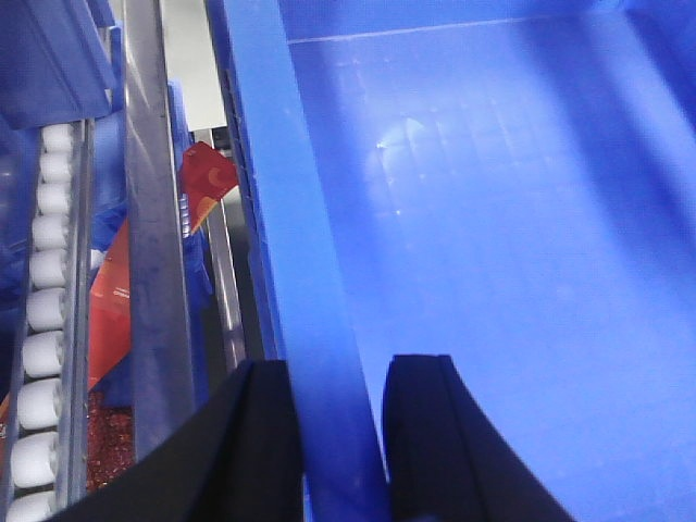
- depth order pixel (535, 377) vs pixel (51, 288) - farther: pixel (51, 288)
- far object pixel (149, 246) vs pixel (656, 280): pixel (149, 246)
- pixel (34, 207) observed depth: 45.8 cm
- true distance pixel (681, 141) to pixel (34, 207): 48.7 cm
- excess range of pixel (681, 141) relative to pixel (535, 295): 5.2 cm
